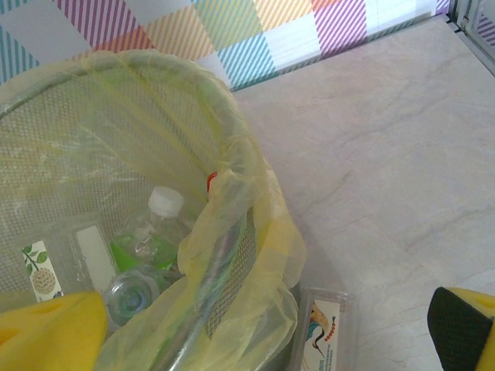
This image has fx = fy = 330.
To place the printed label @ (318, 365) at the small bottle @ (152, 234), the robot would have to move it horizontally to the left in the image.
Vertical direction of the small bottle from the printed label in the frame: up
